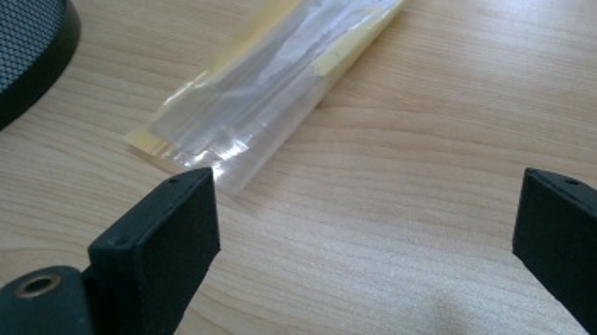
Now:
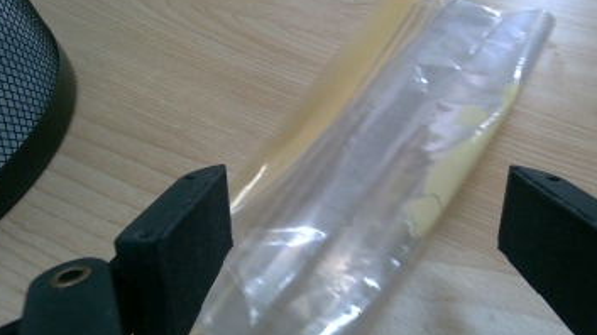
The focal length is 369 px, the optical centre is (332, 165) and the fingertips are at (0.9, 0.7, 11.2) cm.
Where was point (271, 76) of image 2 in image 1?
[230, 5]
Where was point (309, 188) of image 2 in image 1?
[256, 66]
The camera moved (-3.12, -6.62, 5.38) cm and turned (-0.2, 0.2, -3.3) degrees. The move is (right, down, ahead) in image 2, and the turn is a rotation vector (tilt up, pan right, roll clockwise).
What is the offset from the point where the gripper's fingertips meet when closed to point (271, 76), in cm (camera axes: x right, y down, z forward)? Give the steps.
In image 1: (230, 5)
Lens distortion: small
Corrected for the turn = (230, 5) rotated by (0.2, -0.2, 3.3) degrees = (238, -2)
Disparity in y = -2 - 76 = -78 px
Pixels from centre = -2 - 165 = -167 px
Depth = (focal length × move down - pixels from centre × move ahead) / disparity = (369 × (-6.62) - (-167) × 5.38) / (-78) = (-2442.78 - (-898.46)) / (-78) = -1544.32 / (-78) = 19.8 cm
Right of the camera = (x - centre x) × depth / focal length = (271 - 332) × 19.8 / 369 = -3.3 cm
Down from the camera = (y - centre y) × depth / focal length = (76 - 165) × 19.8 / 369 = -4.8 cm
From the fingertips = (right, down, depth) - fingertips = (-3.3, -4.8, 19.8) - (0.9, 0.7, 11.2) = (-4.2, -5.5, 8.6) cm
Between the fingers? no
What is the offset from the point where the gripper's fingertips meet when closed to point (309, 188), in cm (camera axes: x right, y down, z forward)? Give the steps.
In image 1: (256, 66)
Lens distortion: small
Corrected for the turn = (256, 66) rotated by (0.2, -0.2, 3.3) degrees = (260, 60)
Disparity in y = 60 - 188 = -128 px
Pixels from centre = 60 - 165 = -105 px
Depth = (focal length × move down - pixels from centre × move ahead) / disparity = (369 × (-6.62) - (-105) × 5.38) / (-128) = (-2442.78 - (-564.9)) / (-128) = -1877.88 / (-128) = 14.7 cm
Right of the camera = (x - centre x) × depth / focal length = (309 - 332) × 14.7 / 369 = -0.9 cm
Down from the camera = (y - centre y) × depth / focal length = (188 - 165) × 14.7 / 369 = 0.9 cm
From the fingertips = (right, down, depth) - fingertips = (-0.9, 0.9, 14.7) - (0.9, 0.7, 11.2) = (-1.8, 0.2, 3.5) cm
Between the fingers? no
